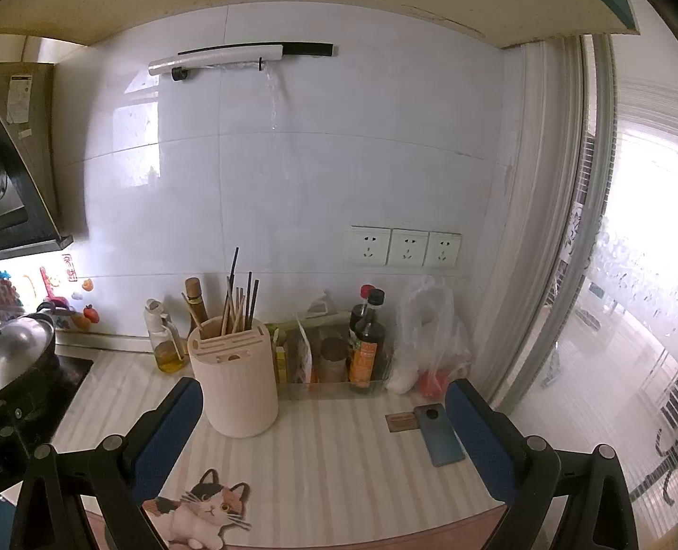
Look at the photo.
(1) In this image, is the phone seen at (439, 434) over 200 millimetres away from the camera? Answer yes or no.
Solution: Yes
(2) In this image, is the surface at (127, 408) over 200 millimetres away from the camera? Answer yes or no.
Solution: Yes
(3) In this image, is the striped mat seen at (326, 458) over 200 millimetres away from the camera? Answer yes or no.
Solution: Yes
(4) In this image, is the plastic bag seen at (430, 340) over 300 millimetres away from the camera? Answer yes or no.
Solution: Yes
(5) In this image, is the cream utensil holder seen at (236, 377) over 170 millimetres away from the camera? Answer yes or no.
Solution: Yes
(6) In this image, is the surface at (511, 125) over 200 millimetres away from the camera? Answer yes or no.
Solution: Yes
